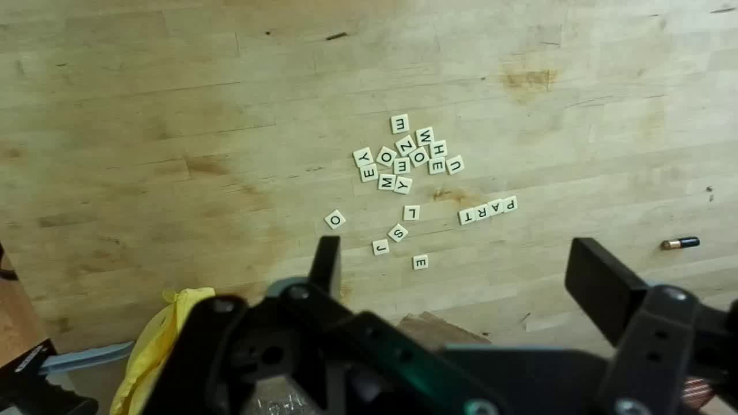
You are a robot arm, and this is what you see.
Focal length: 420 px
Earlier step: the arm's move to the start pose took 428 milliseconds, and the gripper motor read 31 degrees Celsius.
Query: Does the tabletop @ 190,116 lie beyond 100cm of the camera?
Result: No
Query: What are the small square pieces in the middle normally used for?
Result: Spelling words in a game
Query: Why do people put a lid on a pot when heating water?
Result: To keep heat in so it boils faster
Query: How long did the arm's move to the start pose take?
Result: The move to the start pose took 428 milliseconds.
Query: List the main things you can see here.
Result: Letter tiles, a battery, something yellow, a wooden surface, black gripper parts
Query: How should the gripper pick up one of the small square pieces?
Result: Gently, by its opposite edges
